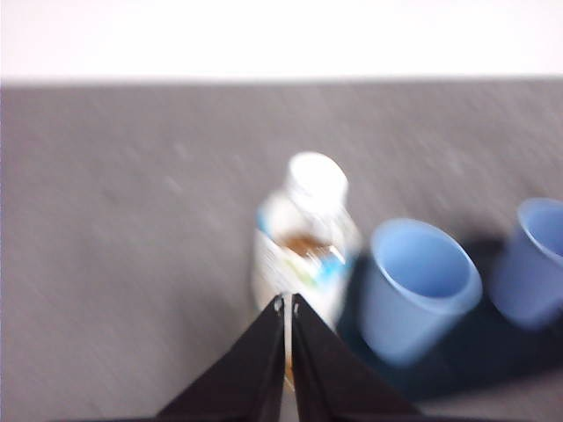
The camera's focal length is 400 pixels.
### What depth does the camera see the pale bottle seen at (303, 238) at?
24.2 centimeters

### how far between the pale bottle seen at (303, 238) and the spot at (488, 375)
26.5 centimeters

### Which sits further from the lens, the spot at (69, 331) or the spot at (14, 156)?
the spot at (14, 156)

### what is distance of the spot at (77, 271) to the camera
40.6 centimeters

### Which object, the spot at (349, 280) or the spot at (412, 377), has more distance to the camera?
the spot at (349, 280)

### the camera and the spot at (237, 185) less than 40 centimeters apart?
no

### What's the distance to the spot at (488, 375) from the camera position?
37.9 centimeters

